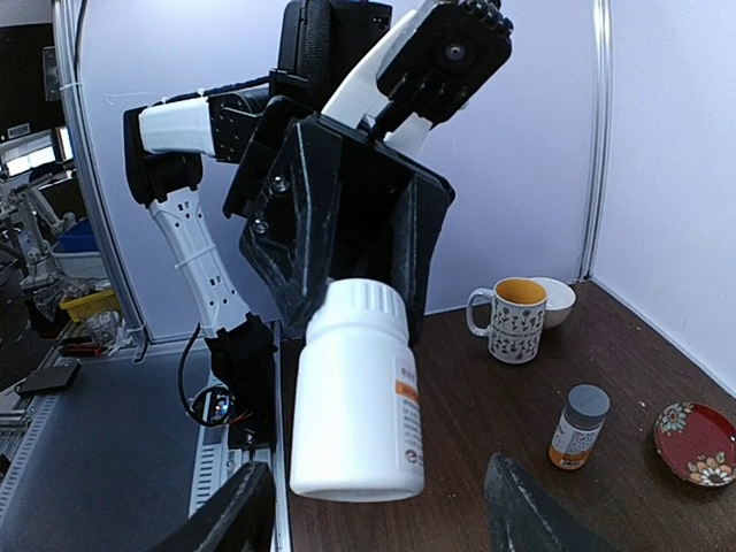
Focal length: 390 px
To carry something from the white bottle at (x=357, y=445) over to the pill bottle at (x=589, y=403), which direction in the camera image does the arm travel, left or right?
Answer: right
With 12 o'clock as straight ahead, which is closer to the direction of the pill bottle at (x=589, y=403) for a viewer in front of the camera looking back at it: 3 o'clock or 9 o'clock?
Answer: 9 o'clock
